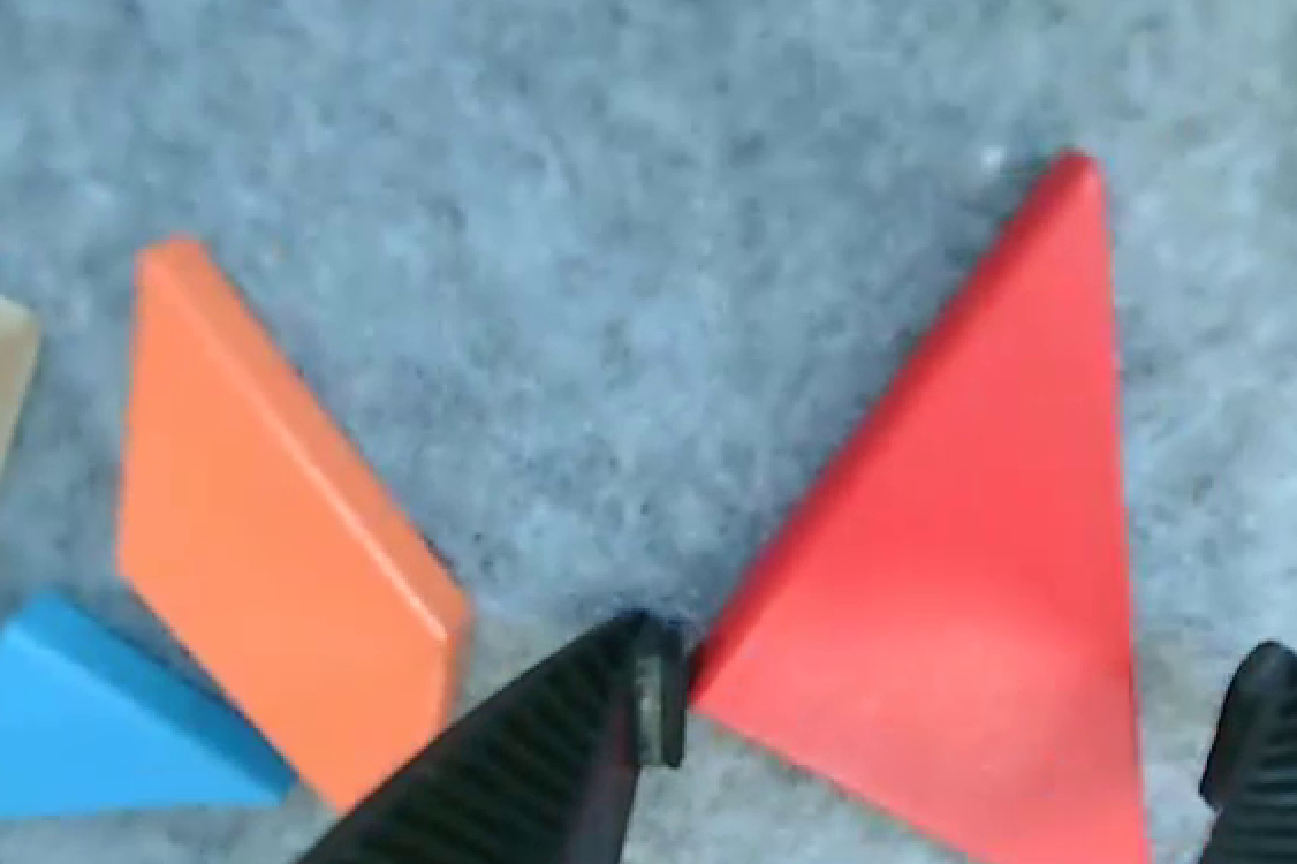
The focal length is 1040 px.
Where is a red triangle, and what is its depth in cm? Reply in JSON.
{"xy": [924, 646], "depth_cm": 11.1}
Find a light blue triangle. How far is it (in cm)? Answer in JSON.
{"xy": [95, 731], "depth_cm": 11.4}
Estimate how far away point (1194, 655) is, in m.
0.120
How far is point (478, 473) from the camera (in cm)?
11.1
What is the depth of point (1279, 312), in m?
0.107
